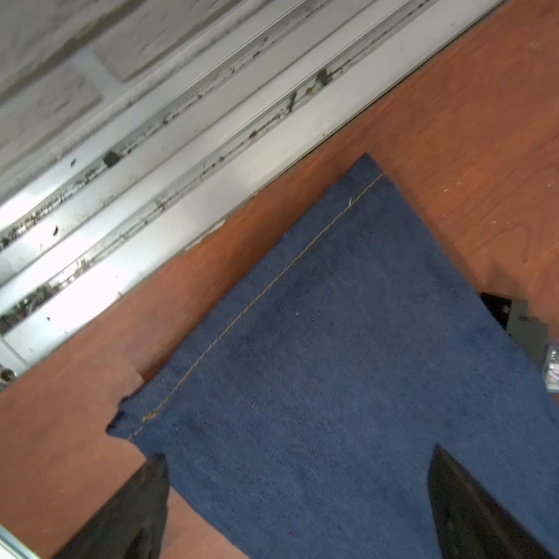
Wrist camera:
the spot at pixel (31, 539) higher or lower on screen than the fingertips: Lower
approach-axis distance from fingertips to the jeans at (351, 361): 3.1 inches
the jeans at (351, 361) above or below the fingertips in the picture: Above
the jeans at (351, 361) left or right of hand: Right
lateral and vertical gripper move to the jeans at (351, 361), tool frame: 1.2 inches to the right, 1.2 inches down
